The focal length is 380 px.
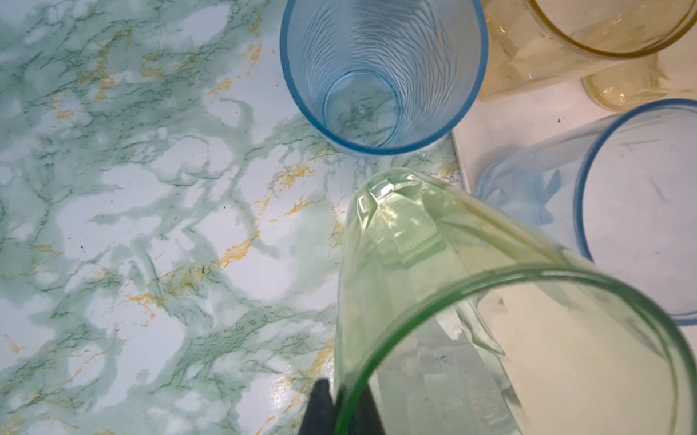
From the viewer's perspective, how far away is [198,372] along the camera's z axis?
0.298m

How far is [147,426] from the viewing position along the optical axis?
11.78 inches

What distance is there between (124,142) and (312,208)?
0.493 feet

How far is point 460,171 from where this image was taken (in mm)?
291

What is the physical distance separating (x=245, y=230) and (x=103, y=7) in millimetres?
192

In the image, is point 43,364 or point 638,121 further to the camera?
point 43,364

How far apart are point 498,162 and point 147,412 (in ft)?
1.033

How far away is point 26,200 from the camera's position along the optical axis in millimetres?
283

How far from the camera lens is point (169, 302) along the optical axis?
11.54 inches

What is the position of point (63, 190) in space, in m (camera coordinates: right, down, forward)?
(-0.215, -0.020, 0.284)

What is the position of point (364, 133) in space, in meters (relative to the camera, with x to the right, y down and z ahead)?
(0.013, -0.061, 0.289)

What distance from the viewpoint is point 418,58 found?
219 mm

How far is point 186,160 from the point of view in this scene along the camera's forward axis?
0.285m

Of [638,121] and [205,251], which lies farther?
[205,251]

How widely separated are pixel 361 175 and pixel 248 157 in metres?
0.087

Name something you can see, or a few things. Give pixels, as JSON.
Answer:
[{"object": "green tumbler", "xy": [507, 364]}]

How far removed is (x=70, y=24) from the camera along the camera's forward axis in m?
0.274
